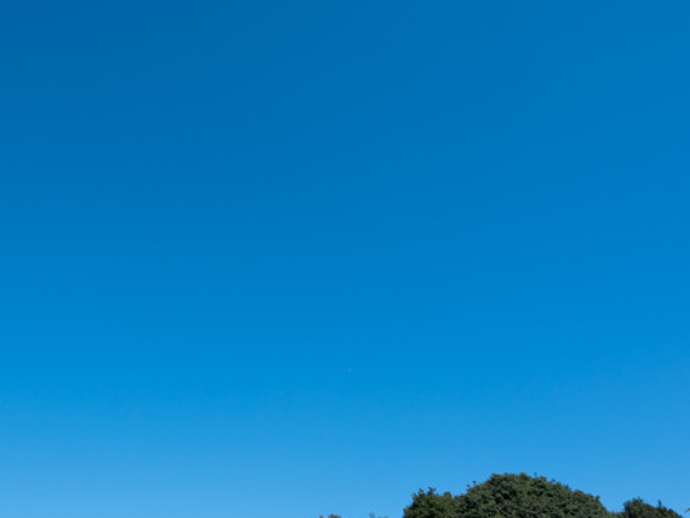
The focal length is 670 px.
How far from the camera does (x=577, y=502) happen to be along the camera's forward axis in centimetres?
4920

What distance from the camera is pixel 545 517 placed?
4715cm

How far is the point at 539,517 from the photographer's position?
4714cm

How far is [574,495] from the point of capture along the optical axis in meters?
50.4

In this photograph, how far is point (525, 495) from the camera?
4900cm

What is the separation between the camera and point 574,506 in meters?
48.5

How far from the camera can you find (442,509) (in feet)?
198
